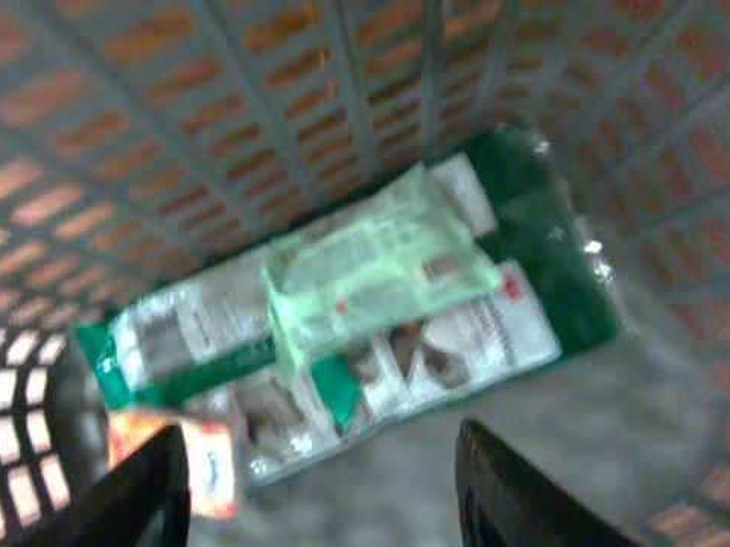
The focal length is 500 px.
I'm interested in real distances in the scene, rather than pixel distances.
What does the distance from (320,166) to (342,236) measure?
0.135 ft

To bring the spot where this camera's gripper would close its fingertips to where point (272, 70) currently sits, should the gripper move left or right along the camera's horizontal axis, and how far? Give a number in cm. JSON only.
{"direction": "left", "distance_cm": 2.4}

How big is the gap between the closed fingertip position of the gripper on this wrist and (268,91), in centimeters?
13.6

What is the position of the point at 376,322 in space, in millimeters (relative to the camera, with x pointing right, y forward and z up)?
(6, 263, -26)

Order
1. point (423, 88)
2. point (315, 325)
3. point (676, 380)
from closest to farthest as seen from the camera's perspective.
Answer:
1. point (423, 88)
2. point (315, 325)
3. point (676, 380)

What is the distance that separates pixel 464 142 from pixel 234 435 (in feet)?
0.701

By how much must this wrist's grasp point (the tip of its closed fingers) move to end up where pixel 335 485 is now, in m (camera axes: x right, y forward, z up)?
(-0.009, 0.194, -0.091)

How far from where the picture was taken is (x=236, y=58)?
15.8cm

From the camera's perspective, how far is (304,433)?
0.920ft

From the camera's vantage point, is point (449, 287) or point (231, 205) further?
point (449, 287)

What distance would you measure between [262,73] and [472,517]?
0.150 m

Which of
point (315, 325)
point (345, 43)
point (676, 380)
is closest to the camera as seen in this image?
point (345, 43)

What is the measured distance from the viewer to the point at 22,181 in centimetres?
16.1

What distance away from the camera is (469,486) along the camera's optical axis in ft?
0.291

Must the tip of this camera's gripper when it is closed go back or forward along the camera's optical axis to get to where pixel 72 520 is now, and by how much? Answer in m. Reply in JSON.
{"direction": "back", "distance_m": 0.036}

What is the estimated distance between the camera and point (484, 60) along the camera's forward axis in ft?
0.750

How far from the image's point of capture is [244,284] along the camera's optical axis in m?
0.294

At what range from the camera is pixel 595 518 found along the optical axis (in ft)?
0.220

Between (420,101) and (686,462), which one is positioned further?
(686,462)

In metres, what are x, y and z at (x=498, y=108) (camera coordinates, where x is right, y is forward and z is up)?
(0.072, 0.276, 0.090)

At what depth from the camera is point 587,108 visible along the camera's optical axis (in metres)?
0.252

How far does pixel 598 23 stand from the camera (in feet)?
0.677

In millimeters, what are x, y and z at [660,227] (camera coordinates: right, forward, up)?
(143, 251, 23)

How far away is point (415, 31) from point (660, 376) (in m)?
0.226

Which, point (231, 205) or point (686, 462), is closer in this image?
point (231, 205)

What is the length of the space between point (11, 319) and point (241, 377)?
0.126m

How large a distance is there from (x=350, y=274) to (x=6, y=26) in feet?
0.597
